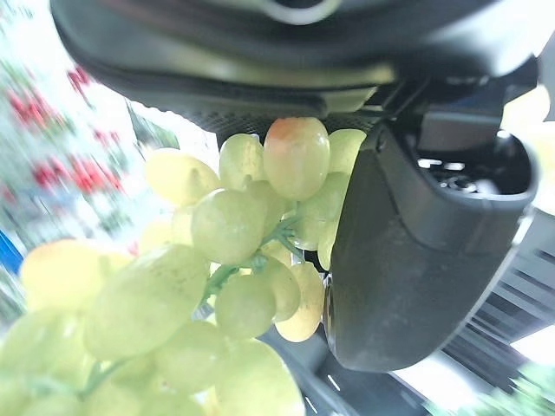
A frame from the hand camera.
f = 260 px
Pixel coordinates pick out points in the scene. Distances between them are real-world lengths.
[request] The spot at pixel x=132, y=290 from the spot at pixel x=280, y=399, distance? Answer in a sentence.
[reply] The distance from the spot at pixel x=132, y=290 to the spot at pixel x=280, y=399 is 0.057 m.
[request] The spot at pixel x=351, y=336 from the spot at pixel x=75, y=310, distance? Answer in a sentence.
[reply] The distance from the spot at pixel x=351, y=336 to the spot at pixel x=75, y=310 is 0.080 m.
[request] The spot at pixel x=304, y=164 from the spot at pixel x=237, y=242, distance? Answer in a sentence.
[reply] The distance from the spot at pixel x=304, y=164 to the spot at pixel x=237, y=242 is 0.031 m.
[request] What distance is the spot at pixel x=304, y=164 from the camera at? Answer in a sentence.
[reply] The camera is separated from the spot at pixel x=304, y=164 by 0.079 m.
[request] Estimate the distance between the camera and the spot at pixel x=351, y=336. Answer in a sentence.
[reply] Relative to the camera, the spot at pixel x=351, y=336 sits at a depth of 0.082 m.
[request] How far from the camera would you say the spot at pixel x=75, y=310 is? Answer in a sentence.
[reply] Measured from the camera, the spot at pixel x=75, y=310 is 0.074 m away.
